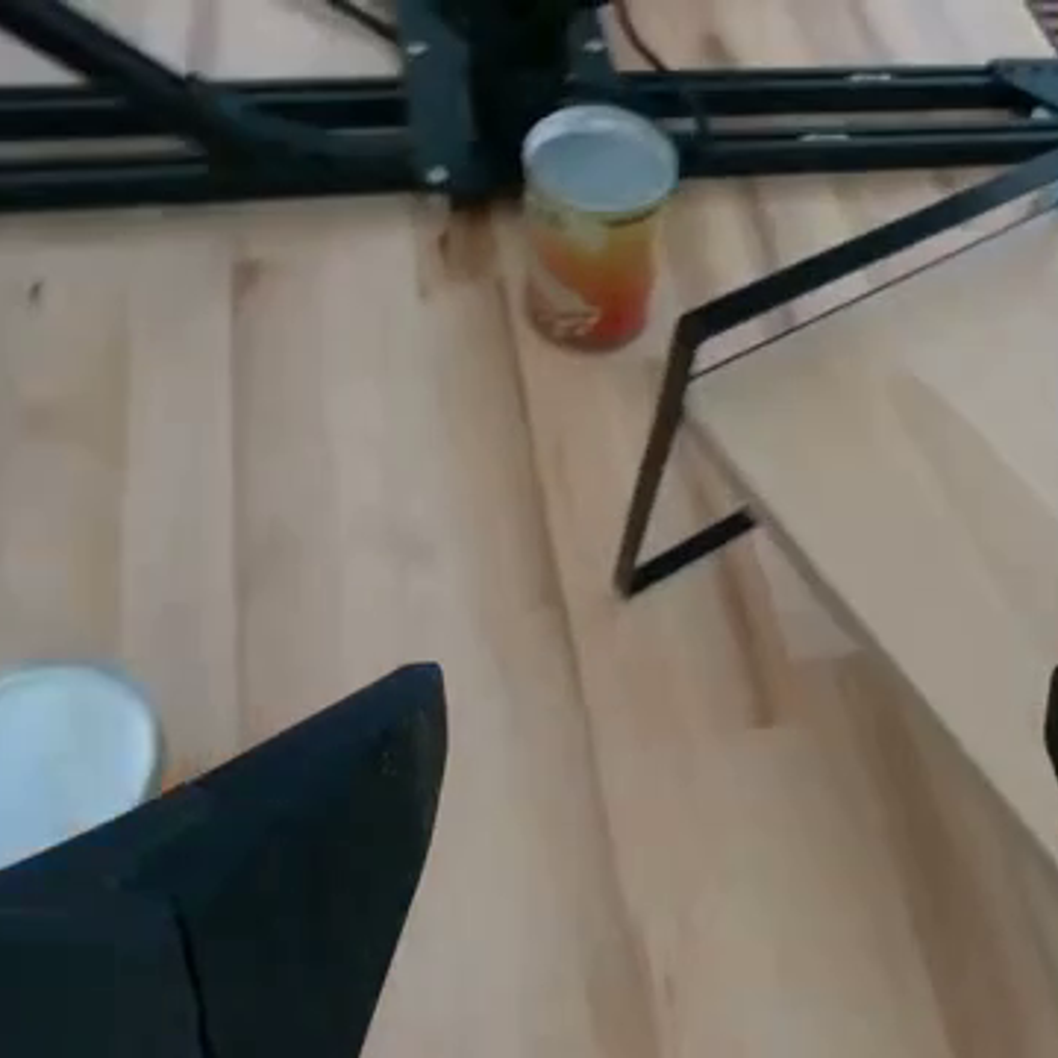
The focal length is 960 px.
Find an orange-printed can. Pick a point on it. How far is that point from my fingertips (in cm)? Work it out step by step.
Where the fingertips would meet: pixel (765, 698), depth ≈ 10.9 cm
Orange-printed can: pixel (598, 151), depth ≈ 43.0 cm
Forward = object depth - fingertip depth = 43.0 - 10.9 = 32.1 cm
Right of the fingertips ≈ -4.4 cm
Down from the fingertips ≈ -19.1 cm
Straight-line distance = sqrt(forward^2 + right^2 + down^2) = sqrt(32.1^2 + (-4.4)^2 + (-19.1)^2) = 37.6 cm
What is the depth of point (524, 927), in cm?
36.0
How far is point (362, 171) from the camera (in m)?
0.52
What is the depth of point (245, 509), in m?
0.43
